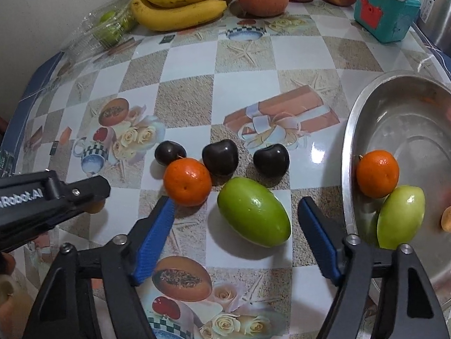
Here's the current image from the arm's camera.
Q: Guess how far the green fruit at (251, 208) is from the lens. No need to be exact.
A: 12 cm
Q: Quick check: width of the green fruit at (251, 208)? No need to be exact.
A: 3 cm
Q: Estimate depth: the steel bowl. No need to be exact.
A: 15 cm
